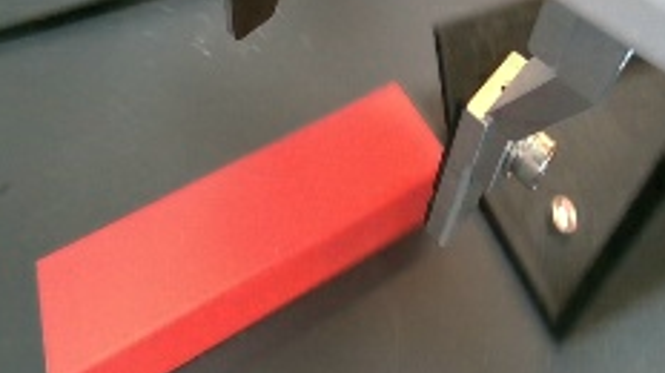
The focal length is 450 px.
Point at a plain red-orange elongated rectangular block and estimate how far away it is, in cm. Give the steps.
Location: (139, 296)
Edge pixels: (45, 350), (429, 131)
Size in pixels = sqrt((429 - 45)^2 + (350 - 131)^2) = 442 px
True size ≈ 15.0 cm
Distance from the camera = focal length * true size / size in pixels = 450 * 15.0 / 442 = 15.3 cm
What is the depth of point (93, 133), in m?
0.222
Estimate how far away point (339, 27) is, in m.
0.259
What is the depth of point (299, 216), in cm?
16.5
